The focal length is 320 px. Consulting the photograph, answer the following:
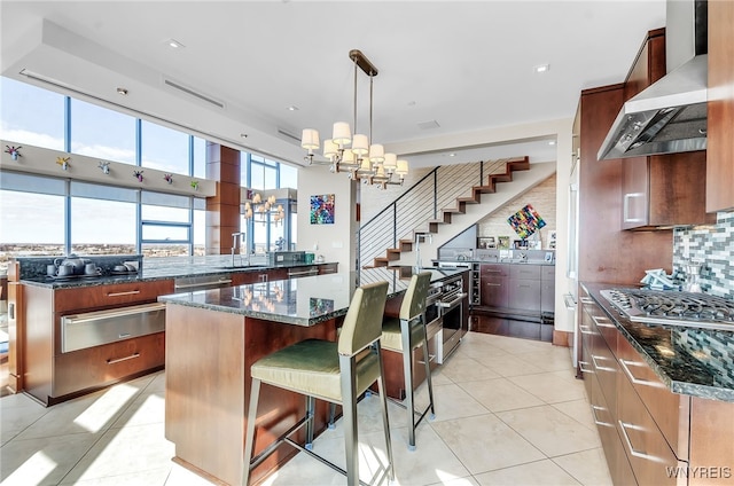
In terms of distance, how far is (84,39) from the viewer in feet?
8.44

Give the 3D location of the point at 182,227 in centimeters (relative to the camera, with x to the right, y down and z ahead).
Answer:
(-511, -43, 895)

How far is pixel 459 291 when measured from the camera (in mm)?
3695

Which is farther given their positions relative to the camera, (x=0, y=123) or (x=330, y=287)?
(x=0, y=123)

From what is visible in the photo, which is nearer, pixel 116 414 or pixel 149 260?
pixel 116 414

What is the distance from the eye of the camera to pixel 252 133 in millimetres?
4238

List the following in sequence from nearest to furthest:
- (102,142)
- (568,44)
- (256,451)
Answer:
(256,451) → (568,44) → (102,142)

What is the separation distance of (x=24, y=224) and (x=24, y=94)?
234 centimetres

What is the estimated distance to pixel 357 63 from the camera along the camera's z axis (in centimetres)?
285

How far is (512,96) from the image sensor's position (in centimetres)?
357

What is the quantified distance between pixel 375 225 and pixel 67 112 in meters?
6.70

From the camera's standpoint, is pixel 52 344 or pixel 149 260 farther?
pixel 149 260

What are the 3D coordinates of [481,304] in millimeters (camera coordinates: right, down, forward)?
(2148, 1155, 6066)

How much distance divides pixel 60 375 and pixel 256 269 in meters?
2.19

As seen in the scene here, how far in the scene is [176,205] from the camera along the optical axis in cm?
870

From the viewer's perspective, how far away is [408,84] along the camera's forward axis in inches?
130

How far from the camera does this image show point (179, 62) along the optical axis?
2.93 m

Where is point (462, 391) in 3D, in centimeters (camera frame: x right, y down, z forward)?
(81, 125, 271)

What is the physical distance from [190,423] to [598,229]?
11.1ft

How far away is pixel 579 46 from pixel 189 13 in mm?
3039

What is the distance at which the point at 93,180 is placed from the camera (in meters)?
6.82

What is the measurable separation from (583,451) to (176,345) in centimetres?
247

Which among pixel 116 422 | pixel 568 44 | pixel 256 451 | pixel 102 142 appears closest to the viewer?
pixel 256 451
